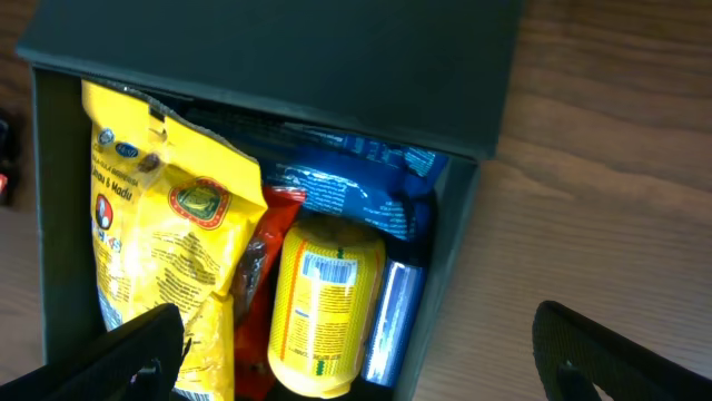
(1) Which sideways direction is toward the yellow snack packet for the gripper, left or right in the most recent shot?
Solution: left
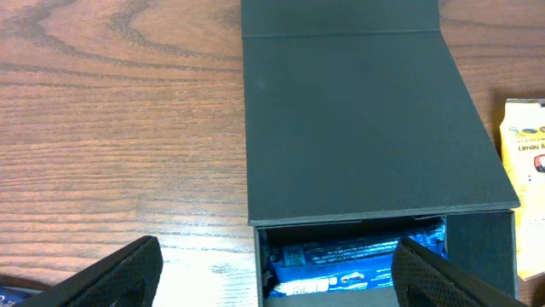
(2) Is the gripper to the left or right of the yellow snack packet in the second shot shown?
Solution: left
